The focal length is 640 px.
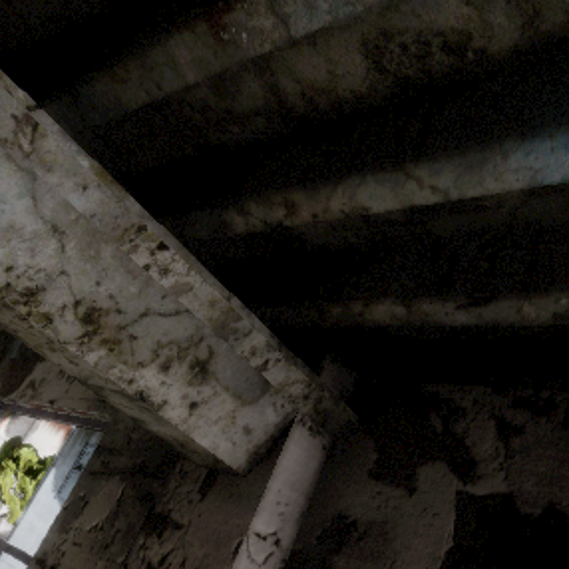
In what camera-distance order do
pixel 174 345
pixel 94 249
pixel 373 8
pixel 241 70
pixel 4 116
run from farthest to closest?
pixel 174 345 → pixel 94 249 → pixel 241 70 → pixel 4 116 → pixel 373 8

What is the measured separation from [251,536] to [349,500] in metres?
0.37

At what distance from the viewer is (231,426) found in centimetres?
221

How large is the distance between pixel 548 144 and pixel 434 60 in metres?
0.33

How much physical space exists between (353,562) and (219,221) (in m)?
1.20

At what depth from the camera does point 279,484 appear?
7.43 ft

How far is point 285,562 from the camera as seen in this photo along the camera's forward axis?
2.26 m

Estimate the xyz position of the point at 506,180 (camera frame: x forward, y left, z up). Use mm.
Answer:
(1414, -489, 231)

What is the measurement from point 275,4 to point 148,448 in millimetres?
2424

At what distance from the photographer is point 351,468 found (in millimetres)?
2356

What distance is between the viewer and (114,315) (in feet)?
6.17

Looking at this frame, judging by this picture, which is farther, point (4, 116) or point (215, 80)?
point (215, 80)

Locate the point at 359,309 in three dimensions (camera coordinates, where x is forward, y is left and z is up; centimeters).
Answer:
(214, -25, -8)

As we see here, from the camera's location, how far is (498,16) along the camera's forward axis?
1290 millimetres

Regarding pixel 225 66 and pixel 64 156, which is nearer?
pixel 225 66

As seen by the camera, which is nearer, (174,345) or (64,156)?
(64,156)

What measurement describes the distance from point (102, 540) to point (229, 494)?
0.99m

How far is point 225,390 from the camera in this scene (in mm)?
2159

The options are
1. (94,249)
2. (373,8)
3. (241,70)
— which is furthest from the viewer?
(94,249)

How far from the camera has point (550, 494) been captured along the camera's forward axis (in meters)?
1.88

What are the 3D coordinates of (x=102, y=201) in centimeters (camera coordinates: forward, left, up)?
(175, 51, 23)

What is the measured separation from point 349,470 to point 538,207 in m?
1.19

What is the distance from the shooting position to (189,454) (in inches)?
93.0
